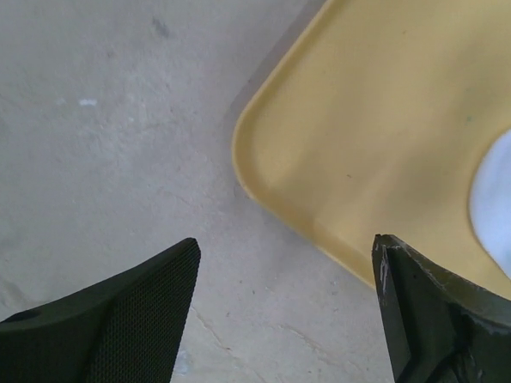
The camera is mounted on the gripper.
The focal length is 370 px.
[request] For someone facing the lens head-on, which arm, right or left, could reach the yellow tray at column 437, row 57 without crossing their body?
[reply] Left.
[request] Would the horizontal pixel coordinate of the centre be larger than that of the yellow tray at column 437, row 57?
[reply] No.
